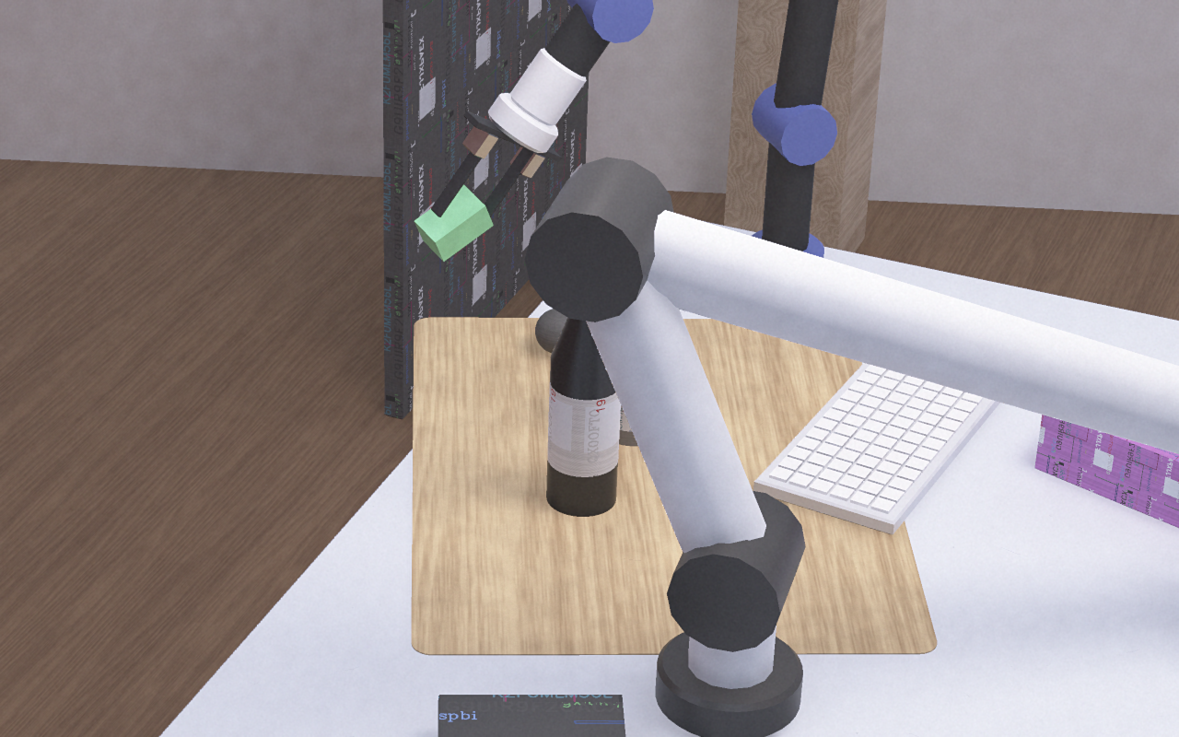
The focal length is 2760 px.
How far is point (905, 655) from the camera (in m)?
2.185
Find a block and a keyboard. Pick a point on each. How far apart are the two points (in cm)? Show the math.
Block: at (454, 225), depth ≈ 253.0 cm
Keyboard: at (875, 448), depth ≈ 241.9 cm
Gap across the image ≈ 42.4 cm
Depth gap = 253.0 - 241.9 = 11.1 cm
Straight-line distance = √(gap across the image² + depth gap²) = √(42.4² + 11.1²) = 43.8 cm
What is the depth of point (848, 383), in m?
2.520
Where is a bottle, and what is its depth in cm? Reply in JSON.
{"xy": [581, 426], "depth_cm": 229.4}
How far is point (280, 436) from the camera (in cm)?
422.6
